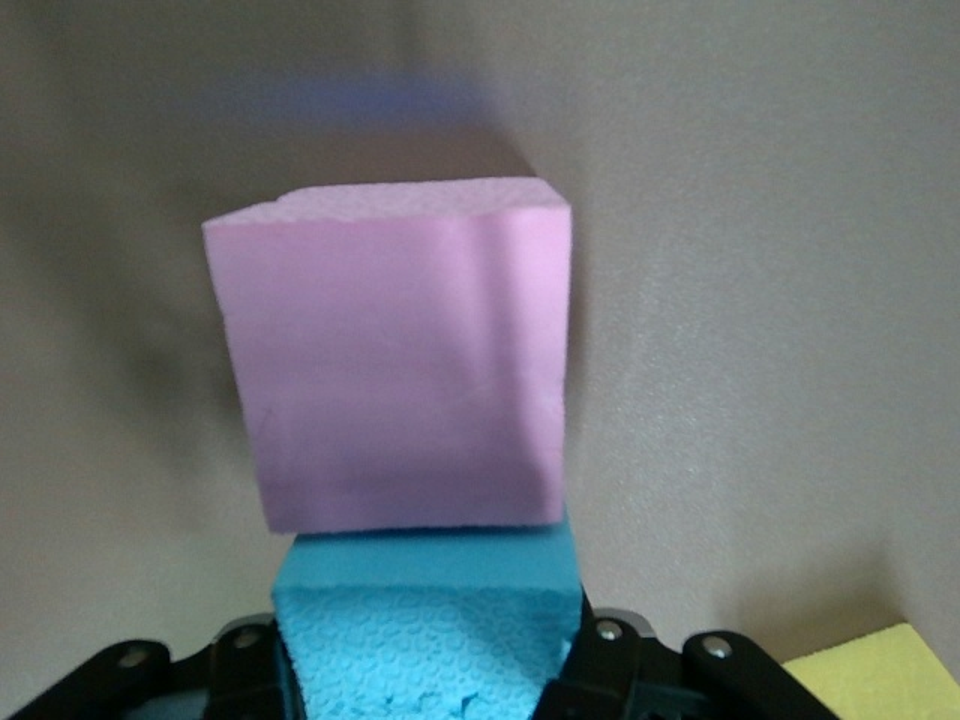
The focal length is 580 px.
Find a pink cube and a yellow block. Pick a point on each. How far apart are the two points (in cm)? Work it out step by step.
Pink cube: pixel (395, 314), depth ≈ 9.9 cm
Yellow block: pixel (881, 675), depth ≈ 18.6 cm
Gap across the image ≈ 18.1 cm
Depth gap = 18.6 - 9.9 = 8.7 cm
Distance = √(gap across the image² + depth gap²) = √(18.1² + 8.7²) = 20.1 cm
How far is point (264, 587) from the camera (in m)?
0.198
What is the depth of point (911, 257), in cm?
15.1
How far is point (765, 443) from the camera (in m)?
0.173
